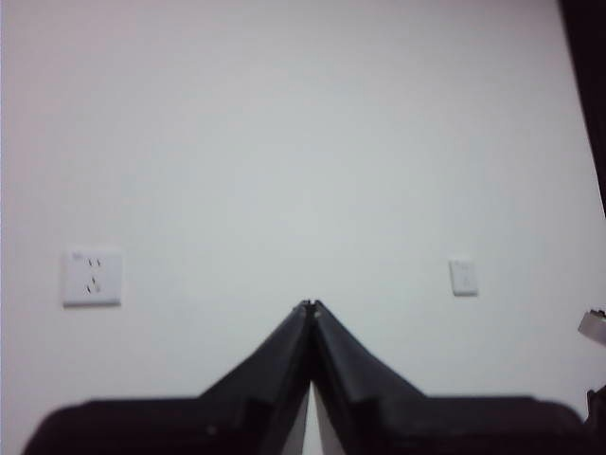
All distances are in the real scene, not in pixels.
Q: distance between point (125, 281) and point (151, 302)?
That's roughly 5.5 centimetres.
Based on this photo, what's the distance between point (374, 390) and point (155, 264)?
Around 70.6 centimetres, point to point.
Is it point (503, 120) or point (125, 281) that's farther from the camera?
That would be point (503, 120).
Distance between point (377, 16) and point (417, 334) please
Approximately 75.2 centimetres.
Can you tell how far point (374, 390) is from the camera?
Estimated at 8.0 centimetres.
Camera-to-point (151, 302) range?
I'd say 71.4 centimetres.
